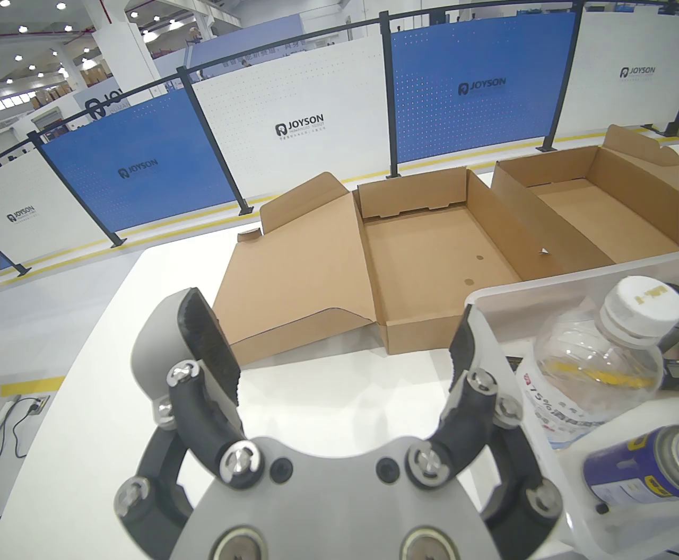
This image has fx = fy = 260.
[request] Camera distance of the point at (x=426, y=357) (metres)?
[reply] 0.301
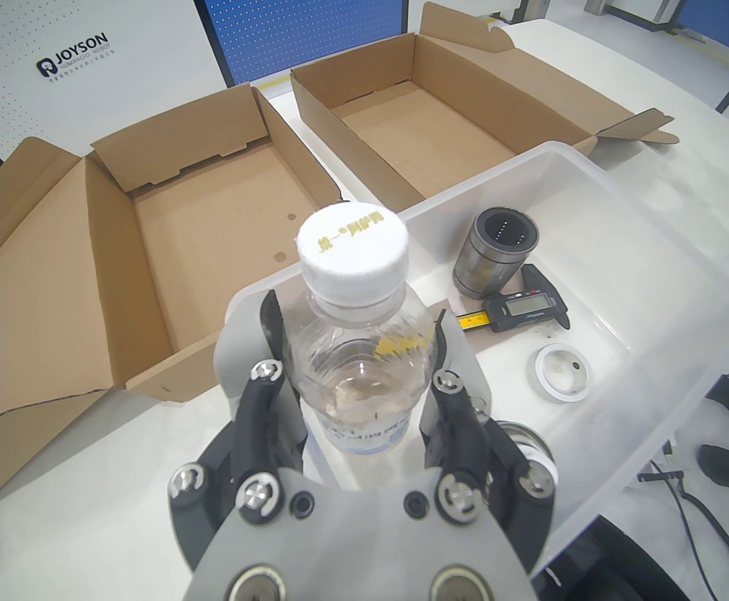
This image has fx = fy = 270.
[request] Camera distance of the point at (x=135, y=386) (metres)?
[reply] 0.175
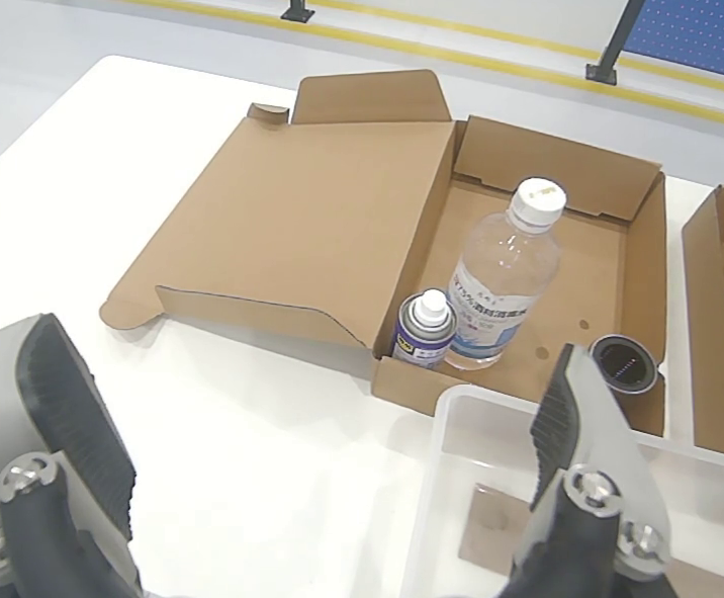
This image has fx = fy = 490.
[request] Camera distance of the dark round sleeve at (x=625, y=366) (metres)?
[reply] 0.382
